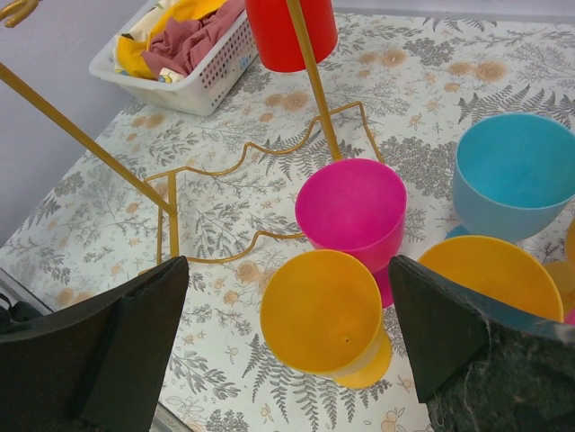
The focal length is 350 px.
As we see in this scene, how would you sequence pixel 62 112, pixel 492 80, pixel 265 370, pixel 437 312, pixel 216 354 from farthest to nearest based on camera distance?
pixel 62 112 > pixel 492 80 > pixel 216 354 > pixel 265 370 > pixel 437 312

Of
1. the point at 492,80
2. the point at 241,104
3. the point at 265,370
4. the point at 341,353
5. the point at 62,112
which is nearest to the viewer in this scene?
the point at 341,353

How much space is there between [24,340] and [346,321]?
28.7 cm

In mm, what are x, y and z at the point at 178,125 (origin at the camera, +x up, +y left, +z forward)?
(173, 206, 643)

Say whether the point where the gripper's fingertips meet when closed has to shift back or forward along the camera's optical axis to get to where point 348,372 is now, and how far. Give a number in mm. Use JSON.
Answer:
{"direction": "forward", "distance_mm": 80}

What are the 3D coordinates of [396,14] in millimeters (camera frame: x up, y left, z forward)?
(367, -190, 623)

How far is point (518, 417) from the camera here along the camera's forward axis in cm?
6.9

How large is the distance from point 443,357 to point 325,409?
11.56 inches

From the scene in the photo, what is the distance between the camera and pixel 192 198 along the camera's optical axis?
543 mm

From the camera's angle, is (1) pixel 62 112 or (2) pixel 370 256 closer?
(2) pixel 370 256

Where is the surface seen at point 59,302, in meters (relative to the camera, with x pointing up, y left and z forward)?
(-0.123, 0.343, 0.517)

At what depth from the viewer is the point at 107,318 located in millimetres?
85

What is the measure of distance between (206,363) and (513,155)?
379 mm

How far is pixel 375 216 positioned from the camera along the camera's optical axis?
1.076 ft

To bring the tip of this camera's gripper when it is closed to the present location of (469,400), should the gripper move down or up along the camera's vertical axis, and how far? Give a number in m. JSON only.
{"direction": "down", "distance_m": 0.025}

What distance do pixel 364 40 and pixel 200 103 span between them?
1.003 ft

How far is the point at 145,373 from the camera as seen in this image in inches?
4.16

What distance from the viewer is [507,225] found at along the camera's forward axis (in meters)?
0.251

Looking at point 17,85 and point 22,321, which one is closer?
point 17,85

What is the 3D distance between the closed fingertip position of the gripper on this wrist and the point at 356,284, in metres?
0.140

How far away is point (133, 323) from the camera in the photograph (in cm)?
9.8

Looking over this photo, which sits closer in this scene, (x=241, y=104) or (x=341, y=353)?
(x=341, y=353)

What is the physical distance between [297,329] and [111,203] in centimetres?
45.4

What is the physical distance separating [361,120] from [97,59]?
0.491 metres

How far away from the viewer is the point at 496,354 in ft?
0.239

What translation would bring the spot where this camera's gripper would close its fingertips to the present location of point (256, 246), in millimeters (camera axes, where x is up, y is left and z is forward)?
(-16, 45, 319)

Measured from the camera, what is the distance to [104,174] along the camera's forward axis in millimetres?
636
